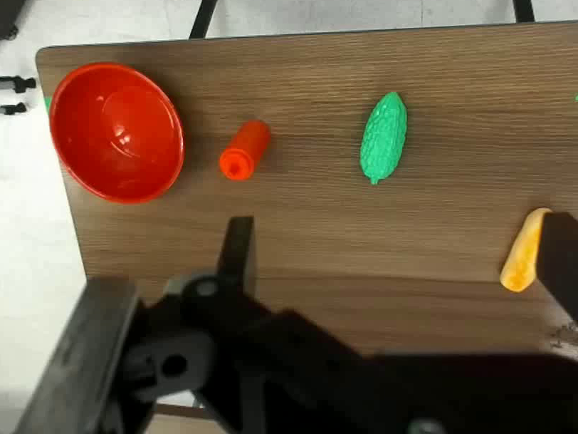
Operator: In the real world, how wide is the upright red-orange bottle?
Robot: Roughly 3.6 centimeters
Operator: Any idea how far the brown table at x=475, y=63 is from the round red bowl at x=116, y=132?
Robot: Roughly 40.7 centimeters
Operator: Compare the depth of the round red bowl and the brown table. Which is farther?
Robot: The round red bowl
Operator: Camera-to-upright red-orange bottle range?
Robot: Roughly 51.9 centimeters
